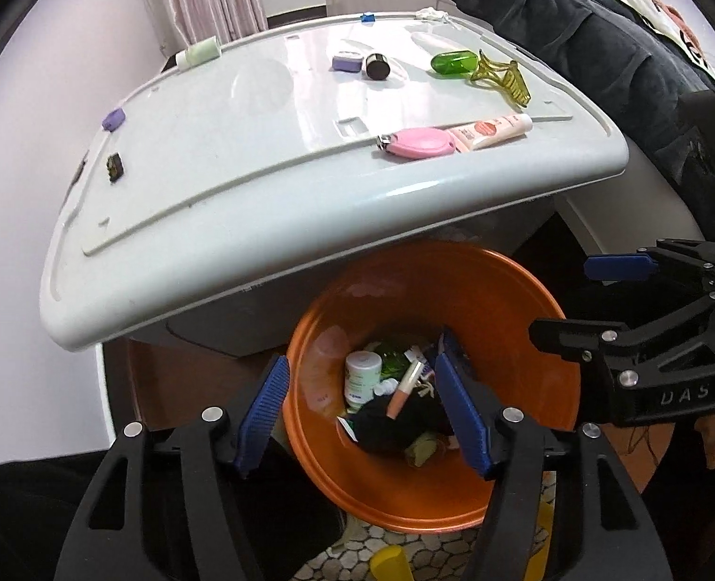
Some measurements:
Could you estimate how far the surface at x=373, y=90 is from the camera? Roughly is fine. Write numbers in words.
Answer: eight inches
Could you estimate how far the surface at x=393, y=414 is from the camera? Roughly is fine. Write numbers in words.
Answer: thirteen inches
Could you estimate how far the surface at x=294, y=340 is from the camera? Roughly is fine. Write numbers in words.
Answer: eight inches
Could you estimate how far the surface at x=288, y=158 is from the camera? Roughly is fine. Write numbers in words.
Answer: seven inches
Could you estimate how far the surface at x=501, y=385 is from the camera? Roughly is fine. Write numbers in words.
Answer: twelve inches
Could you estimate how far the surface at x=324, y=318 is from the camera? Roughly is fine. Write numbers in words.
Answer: nine inches
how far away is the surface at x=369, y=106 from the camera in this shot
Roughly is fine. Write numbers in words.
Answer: eight inches
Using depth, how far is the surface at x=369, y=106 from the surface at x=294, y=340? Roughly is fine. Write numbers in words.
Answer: eight inches
